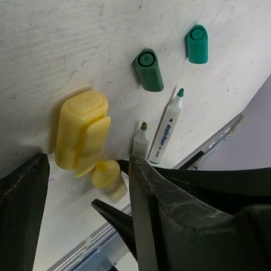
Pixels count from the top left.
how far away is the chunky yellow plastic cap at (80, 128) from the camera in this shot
129 mm
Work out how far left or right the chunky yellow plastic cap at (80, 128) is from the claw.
left: 2 mm
